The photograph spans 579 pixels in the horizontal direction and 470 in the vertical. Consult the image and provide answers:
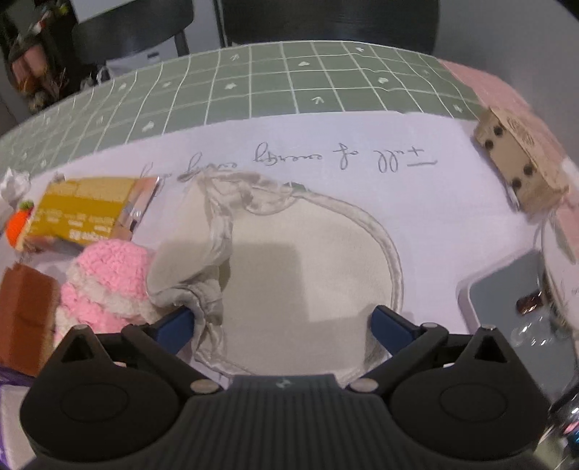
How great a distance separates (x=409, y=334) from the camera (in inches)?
3.68

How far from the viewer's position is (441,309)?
0.501 ft

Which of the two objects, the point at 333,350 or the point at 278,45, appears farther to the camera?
the point at 278,45

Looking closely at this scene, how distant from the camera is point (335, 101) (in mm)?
255

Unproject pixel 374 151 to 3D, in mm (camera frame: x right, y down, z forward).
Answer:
(79, -82, 218)

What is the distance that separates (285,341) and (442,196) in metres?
0.168

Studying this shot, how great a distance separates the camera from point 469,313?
14.5 centimetres

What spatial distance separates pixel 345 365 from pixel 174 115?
0.288 meters

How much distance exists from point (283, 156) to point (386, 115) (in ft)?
0.409

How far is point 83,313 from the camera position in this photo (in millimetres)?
125

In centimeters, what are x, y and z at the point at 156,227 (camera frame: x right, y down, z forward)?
(-9.7, -1.3, 19.0)

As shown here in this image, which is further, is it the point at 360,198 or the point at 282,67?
the point at 282,67

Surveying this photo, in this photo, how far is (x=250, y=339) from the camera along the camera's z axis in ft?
0.440

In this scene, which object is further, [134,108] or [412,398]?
[134,108]

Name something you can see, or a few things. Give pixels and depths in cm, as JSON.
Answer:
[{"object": "cream pouch", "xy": [290, 260], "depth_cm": 15.3}]

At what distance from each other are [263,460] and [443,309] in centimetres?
16.0

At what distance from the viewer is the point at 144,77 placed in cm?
31.9

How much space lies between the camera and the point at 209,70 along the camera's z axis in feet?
1.000
